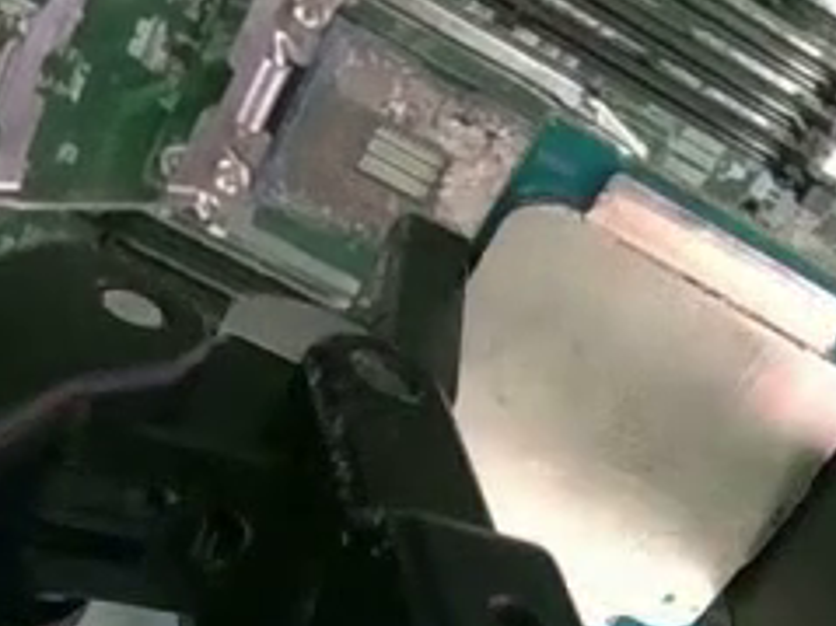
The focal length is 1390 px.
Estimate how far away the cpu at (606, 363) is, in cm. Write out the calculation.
Actual size ≈ 4.4 cm
Edges: (476, 262), (788, 505)
Size in pixels = √((788 − 476)² + (505 − 262)²) = 395 px
Distance from the camera = focal length × actual size / size in pixels = 1390 × 4.4 / 395 = 15.5 cm
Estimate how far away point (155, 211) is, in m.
0.347
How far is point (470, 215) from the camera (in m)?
0.340
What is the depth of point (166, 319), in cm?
10.9
